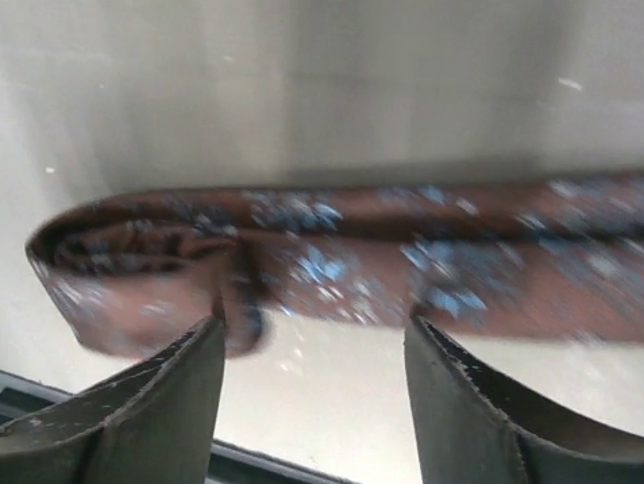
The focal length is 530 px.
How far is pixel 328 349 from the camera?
19.0cm

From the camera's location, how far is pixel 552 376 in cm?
16.1

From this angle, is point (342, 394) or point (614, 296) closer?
point (614, 296)

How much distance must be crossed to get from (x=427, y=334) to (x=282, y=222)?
5.5cm

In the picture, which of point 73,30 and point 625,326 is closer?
point 625,326

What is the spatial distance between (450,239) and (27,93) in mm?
140

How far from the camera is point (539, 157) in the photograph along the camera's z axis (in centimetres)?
12.4

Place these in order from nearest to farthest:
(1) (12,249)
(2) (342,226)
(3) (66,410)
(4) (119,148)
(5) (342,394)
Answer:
(3) (66,410), (2) (342,226), (4) (119,148), (5) (342,394), (1) (12,249)

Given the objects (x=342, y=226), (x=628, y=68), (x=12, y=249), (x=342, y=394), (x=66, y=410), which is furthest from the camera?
(x=12, y=249)

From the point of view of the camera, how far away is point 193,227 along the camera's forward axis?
0.17 meters

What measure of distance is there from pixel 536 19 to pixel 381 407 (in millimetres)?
143

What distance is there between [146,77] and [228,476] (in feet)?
0.72

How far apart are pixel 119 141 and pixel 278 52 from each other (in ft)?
0.22

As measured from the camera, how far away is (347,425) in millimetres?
214

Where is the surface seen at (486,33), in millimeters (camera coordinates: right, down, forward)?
(35, -45, 113)

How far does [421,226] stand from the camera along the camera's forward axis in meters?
0.14

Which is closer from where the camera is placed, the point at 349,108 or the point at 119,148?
the point at 349,108

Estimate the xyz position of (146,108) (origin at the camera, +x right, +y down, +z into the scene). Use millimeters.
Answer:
(-52, -39, 157)

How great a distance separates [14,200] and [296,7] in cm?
14.4

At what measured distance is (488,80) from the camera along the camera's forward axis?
0.12 metres

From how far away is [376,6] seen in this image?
0.388 ft

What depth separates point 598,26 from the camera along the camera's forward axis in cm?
10.5

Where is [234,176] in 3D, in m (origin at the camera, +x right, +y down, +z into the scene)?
(-0.026, -0.020, 0.160)
